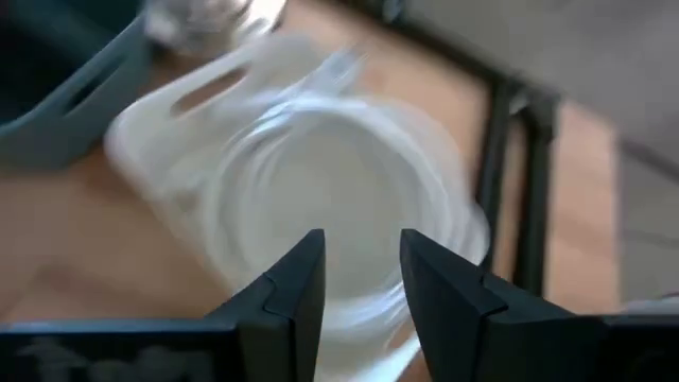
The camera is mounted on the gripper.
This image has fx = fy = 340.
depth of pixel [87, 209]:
22.6 centimetres
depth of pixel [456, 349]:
7.5 centimetres
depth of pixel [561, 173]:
38.9 centimetres
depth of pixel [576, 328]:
4.2 centimetres
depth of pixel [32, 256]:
20.8 centimetres
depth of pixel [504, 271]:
31.2 centimetres
